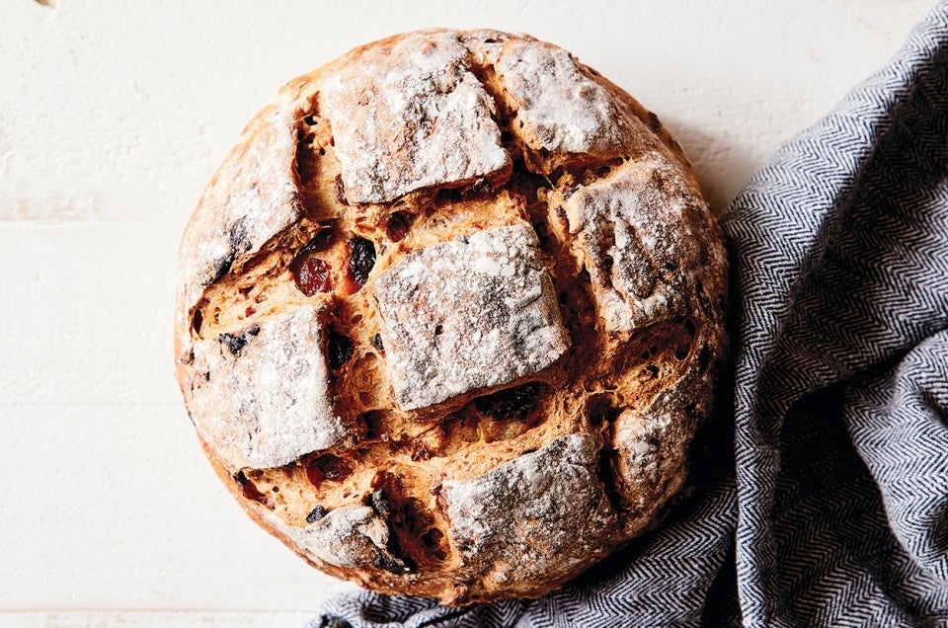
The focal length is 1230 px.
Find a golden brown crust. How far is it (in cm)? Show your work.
Position in the image: (451, 315)
Opposite edges: (424, 591), (483, 31)
Apparent span = √((483 − 424)² + (591 − 31)²) = 563 px
Physical span ≈ 20.5 cm
Depth = focal length × physical span / apparent span = 1230 × 20.5 / 563 = 44.8 cm
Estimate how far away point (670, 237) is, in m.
0.446
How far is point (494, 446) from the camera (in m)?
0.444
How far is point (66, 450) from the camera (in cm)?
56.1
